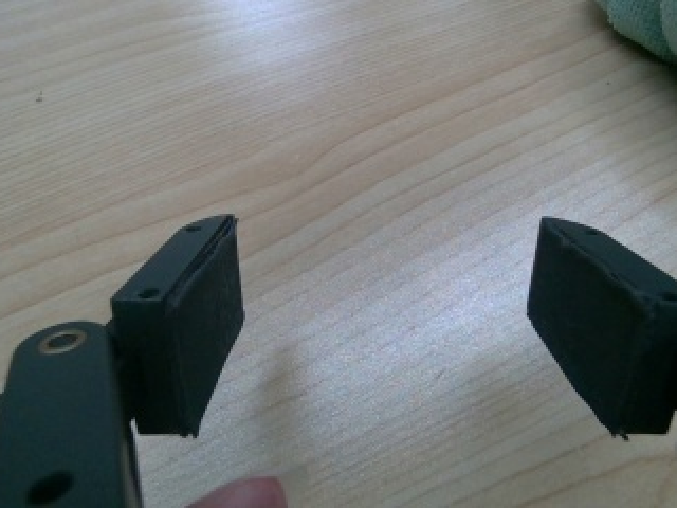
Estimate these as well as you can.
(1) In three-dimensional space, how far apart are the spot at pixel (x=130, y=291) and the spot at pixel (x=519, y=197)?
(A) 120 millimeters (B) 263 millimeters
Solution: (A) 120 millimeters
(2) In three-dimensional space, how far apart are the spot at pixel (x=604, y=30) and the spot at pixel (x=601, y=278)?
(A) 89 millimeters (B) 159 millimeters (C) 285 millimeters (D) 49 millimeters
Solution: (B) 159 millimeters
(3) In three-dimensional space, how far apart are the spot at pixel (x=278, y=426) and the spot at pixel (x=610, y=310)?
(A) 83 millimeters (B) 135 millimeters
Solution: (A) 83 millimeters
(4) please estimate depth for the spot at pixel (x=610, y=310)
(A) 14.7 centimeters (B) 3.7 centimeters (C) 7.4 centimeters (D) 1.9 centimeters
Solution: (C) 7.4 centimeters
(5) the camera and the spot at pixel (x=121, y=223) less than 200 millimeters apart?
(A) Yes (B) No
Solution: (A) Yes
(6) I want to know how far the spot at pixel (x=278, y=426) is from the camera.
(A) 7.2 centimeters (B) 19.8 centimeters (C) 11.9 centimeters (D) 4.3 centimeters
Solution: (C) 11.9 centimeters
